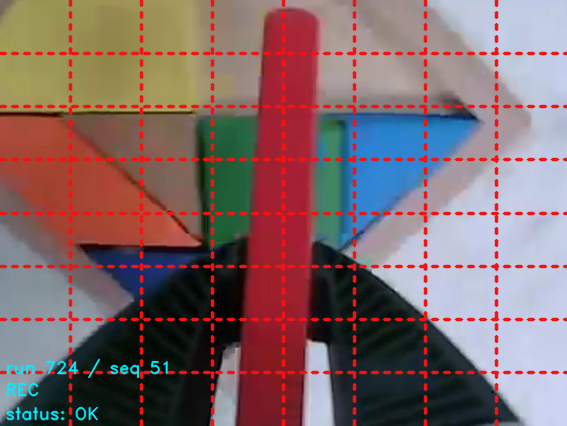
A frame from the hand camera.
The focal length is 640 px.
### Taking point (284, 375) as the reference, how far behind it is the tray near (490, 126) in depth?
2.3 inches

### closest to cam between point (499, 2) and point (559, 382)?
point (499, 2)

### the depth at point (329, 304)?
4.3 inches

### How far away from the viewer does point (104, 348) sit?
3.9 inches

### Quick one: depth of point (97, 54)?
6.2 inches

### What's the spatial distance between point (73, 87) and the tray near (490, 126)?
4.2 inches

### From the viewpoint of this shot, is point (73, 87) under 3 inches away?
no

